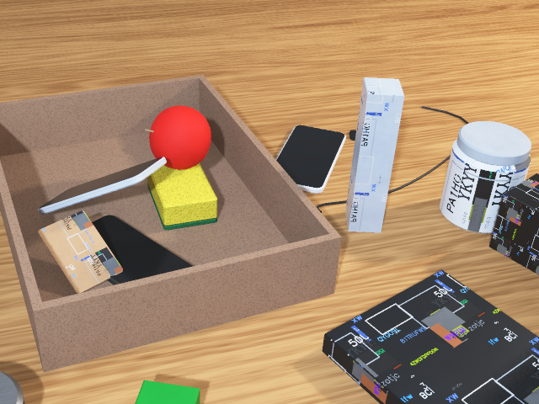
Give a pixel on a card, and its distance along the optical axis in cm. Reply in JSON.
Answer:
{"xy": [80, 252], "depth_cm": 78.0}

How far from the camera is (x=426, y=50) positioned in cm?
134.7

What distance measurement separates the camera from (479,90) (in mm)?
1220

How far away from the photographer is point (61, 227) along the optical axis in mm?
791

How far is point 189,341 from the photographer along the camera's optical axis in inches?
28.21

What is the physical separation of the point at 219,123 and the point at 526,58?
0.658 meters

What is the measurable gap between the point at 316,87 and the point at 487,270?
478 mm

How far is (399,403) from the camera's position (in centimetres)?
64.2

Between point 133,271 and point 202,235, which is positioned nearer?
point 133,271

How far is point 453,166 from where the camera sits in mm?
869

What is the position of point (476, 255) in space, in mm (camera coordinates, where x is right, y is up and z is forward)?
(237, -61, 853)

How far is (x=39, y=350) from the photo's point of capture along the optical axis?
26.44 inches

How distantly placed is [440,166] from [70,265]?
0.515m

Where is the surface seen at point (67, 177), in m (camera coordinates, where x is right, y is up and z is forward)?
(-0.254, 0.031, 0.937)

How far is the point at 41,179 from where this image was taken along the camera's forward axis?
0.929m

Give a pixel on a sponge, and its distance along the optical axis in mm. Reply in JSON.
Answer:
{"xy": [183, 197], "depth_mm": 852}

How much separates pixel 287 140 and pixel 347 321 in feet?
1.161

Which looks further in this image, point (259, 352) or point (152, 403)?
point (259, 352)

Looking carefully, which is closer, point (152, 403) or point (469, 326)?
point (152, 403)
